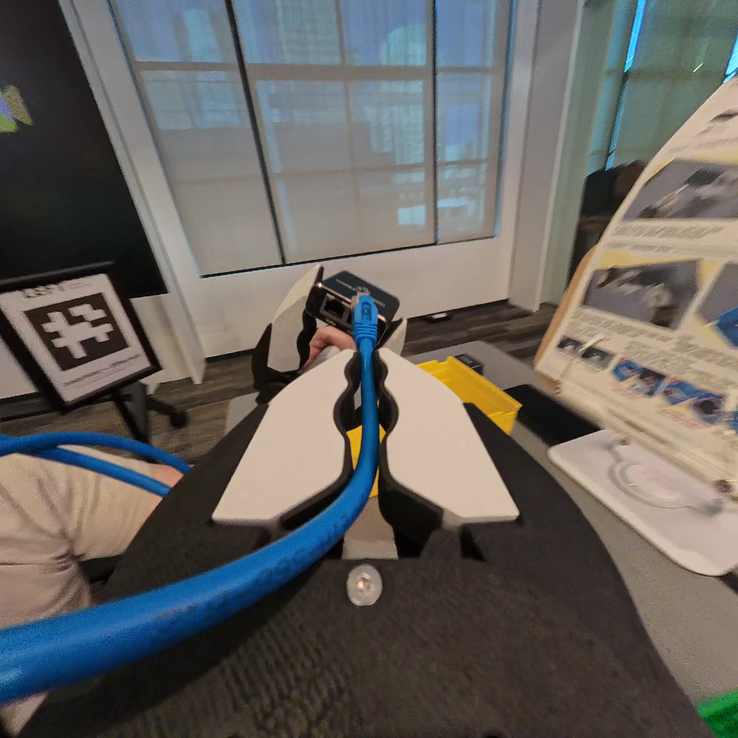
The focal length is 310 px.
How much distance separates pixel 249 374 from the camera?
8.597 ft

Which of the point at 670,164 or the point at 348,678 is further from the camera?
the point at 670,164

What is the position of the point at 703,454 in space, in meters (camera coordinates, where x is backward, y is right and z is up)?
(-0.314, 0.339, -0.087)

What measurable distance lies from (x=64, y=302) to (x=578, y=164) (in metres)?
3.835

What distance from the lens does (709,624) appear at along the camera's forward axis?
31.1cm

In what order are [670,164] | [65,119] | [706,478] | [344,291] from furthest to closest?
[65,119] > [670,164] > [706,478] > [344,291]

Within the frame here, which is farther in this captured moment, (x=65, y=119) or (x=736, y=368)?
(x=65, y=119)

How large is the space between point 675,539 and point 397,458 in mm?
517

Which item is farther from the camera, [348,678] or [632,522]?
[632,522]

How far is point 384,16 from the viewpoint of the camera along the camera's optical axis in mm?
2358

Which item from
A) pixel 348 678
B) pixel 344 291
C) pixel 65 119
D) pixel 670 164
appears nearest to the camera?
pixel 348 678

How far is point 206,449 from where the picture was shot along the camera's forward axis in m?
1.769

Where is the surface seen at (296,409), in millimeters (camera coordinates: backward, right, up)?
(-93, -22, -12)

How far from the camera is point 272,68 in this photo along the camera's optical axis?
2.284 m

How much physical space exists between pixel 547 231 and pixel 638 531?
10.853 feet

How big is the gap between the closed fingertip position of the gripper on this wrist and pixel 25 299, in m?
0.902

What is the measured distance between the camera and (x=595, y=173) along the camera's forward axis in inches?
125.79

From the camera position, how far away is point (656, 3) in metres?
2.900

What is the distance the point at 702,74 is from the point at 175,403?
6.167 metres

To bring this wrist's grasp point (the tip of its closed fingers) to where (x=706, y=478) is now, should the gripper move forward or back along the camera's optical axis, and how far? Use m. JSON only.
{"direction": "forward", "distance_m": 0.158}

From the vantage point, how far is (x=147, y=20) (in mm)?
2004

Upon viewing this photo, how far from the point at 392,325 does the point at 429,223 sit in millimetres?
3274

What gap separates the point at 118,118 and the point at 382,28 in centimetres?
204.8

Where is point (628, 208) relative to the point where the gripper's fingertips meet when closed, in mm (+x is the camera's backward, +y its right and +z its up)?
(-269, 348, 208)

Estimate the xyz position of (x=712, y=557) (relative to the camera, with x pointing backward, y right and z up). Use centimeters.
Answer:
(-36.0, 40.0, -22.0)

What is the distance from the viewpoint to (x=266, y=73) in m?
2.284

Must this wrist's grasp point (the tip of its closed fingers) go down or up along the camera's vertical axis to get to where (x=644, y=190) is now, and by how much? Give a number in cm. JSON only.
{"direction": "up", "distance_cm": 22.5}
